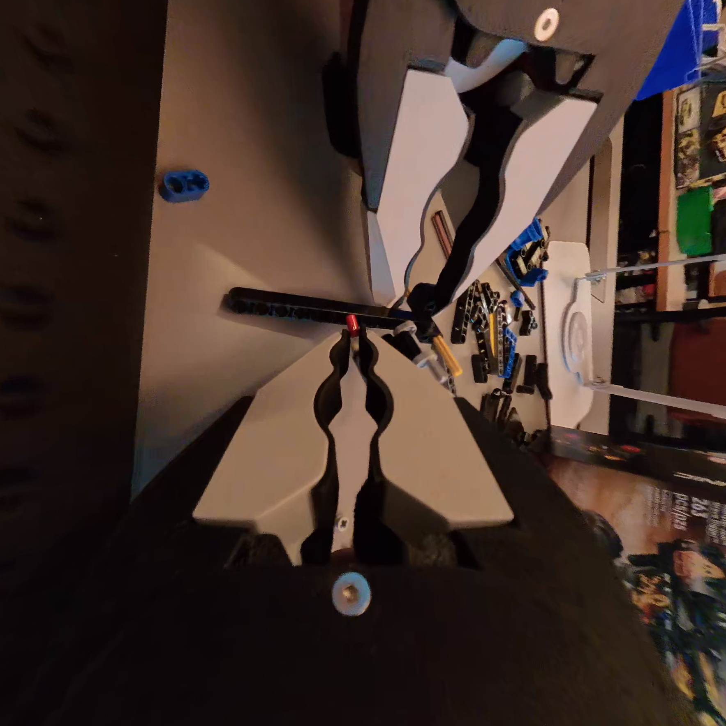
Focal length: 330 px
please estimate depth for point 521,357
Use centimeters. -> 31 cm.
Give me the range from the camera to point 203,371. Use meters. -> 0.12 m.
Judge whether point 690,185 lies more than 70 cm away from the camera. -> Yes.
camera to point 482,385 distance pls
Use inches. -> 11 in.
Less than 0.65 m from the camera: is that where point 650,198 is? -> No.
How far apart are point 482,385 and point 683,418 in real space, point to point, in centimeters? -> 128 cm.
